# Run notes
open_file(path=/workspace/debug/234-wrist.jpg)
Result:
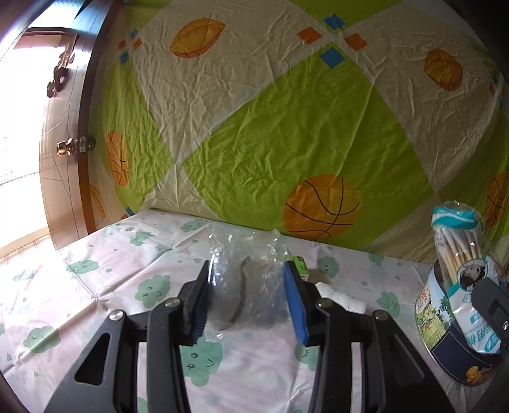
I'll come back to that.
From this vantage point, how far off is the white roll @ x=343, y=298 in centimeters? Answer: Judging by eye, the white roll @ x=343, y=298 is 20.5 centimeters from the camera.
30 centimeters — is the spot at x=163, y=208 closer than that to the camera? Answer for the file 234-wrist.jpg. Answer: no
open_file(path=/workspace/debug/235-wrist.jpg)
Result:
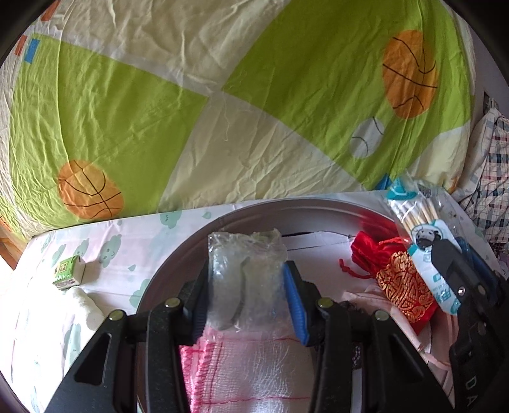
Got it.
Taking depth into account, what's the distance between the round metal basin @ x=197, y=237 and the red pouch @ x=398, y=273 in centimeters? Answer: Measured in 3D, the distance from the round metal basin @ x=197, y=237 to the red pouch @ x=398, y=273 is 19.0 centimeters.
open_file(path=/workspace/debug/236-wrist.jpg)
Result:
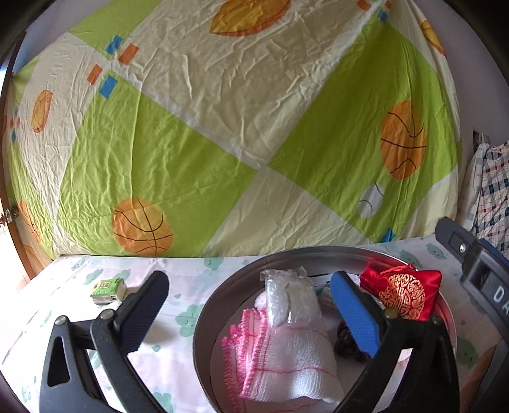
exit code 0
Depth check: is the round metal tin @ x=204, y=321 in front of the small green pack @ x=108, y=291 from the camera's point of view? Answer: yes
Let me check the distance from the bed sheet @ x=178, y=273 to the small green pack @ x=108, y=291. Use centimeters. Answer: Taking depth into account, the bed sheet @ x=178, y=273 and the small green pack @ x=108, y=291 are 14.6 centimeters apart.
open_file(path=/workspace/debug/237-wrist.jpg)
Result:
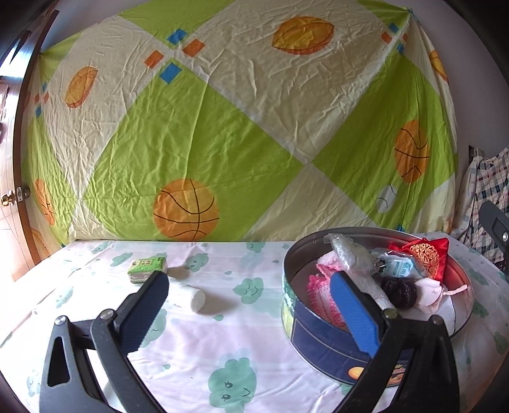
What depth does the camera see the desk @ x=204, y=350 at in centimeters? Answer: The desk @ x=204, y=350 sits 17.3 centimeters from the camera.
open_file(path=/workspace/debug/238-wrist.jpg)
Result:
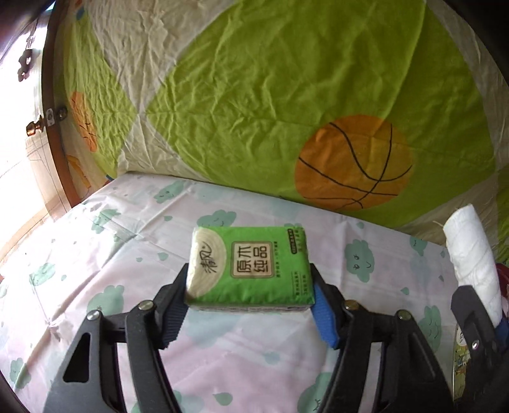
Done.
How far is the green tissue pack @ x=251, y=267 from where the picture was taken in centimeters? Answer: Relative to the camera, the green tissue pack @ x=251, y=267 sits at a depth of 10.0 centimeters.
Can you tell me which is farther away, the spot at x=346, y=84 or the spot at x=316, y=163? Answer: From the camera's viewpoint, the farther of the spot at x=346, y=84 and the spot at x=316, y=163 is the spot at x=316, y=163.
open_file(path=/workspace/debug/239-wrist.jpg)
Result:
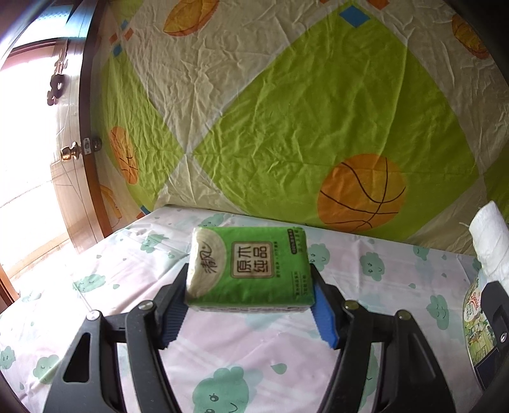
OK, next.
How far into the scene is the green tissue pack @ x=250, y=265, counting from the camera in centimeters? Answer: The depth of the green tissue pack @ x=250, y=265 is 10.0 centimeters.
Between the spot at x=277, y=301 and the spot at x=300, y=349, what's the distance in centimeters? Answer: Between the spot at x=277, y=301 and the spot at x=300, y=349, the distance is 10.6 centimeters.
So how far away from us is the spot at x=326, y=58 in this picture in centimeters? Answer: The range from the camera to the spot at x=326, y=58 is 18.8 centimeters.
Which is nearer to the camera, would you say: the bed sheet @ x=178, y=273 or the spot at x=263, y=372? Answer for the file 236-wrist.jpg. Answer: In the depth comparison of the bed sheet @ x=178, y=273 and the spot at x=263, y=372, the closer one is the spot at x=263, y=372.
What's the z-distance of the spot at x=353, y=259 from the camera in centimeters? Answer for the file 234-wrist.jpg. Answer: The distance between the lens and the spot at x=353, y=259 is 34.5 centimeters.
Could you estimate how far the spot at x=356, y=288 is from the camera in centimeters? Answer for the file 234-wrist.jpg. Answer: The spot at x=356, y=288 sits 26.6 centimeters from the camera.
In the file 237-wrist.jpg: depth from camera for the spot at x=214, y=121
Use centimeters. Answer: Relative to the camera, the spot at x=214, y=121 sits at a depth of 32.4 centimeters.
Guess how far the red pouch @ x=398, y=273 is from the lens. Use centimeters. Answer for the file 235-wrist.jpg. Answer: The red pouch @ x=398, y=273 lies at roughly 12.9 centimeters from the camera.
